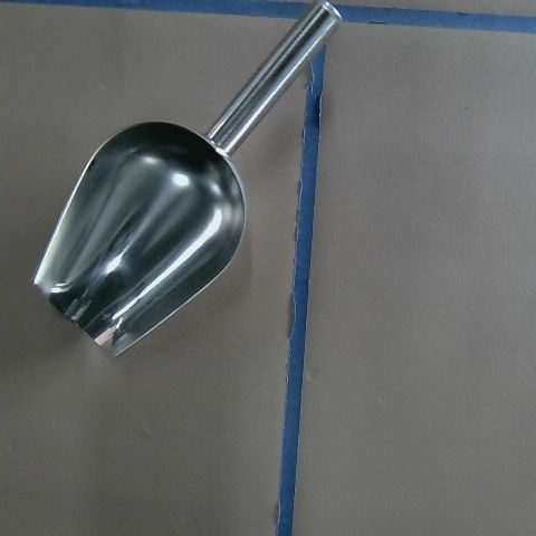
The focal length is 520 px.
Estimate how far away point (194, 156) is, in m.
0.291
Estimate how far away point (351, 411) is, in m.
0.334
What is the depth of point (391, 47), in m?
0.324
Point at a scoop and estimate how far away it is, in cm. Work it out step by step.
Pixel: (145, 228)
Edges: (59, 310), (314, 55)
Apparent span = √((314 − 59)² + (310 − 55)²) = 361 px
Actual span ≈ 21.3 cm
Distance = focal length × actual span ÷ apparent span = 520 × 21.3 ÷ 361 = 30.7 cm
